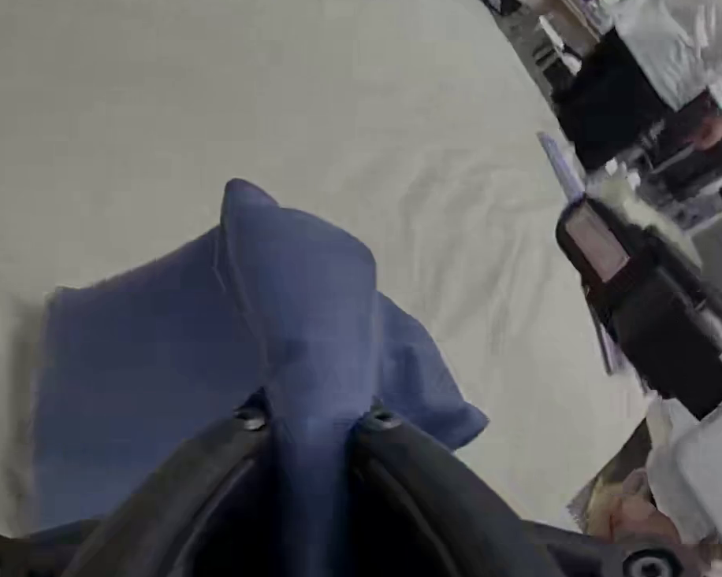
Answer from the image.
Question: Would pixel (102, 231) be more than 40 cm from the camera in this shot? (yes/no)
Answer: no

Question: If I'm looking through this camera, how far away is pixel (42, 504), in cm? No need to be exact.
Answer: 16 cm

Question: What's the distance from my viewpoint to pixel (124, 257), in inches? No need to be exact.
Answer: 9 in

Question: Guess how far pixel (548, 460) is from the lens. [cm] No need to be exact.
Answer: 45 cm

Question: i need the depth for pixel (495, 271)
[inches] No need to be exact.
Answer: 20 in

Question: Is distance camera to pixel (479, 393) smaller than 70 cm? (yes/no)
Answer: yes

